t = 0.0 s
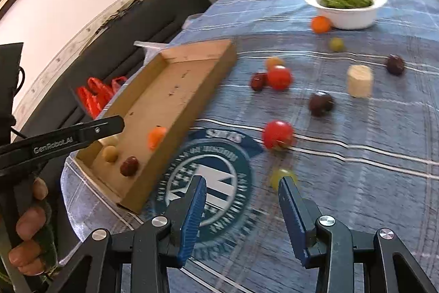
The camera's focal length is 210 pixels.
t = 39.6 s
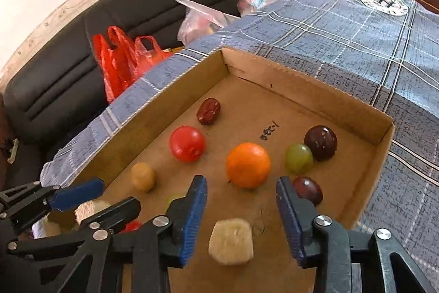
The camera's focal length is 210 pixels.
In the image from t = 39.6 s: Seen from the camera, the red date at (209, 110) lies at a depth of 0.21 meters.
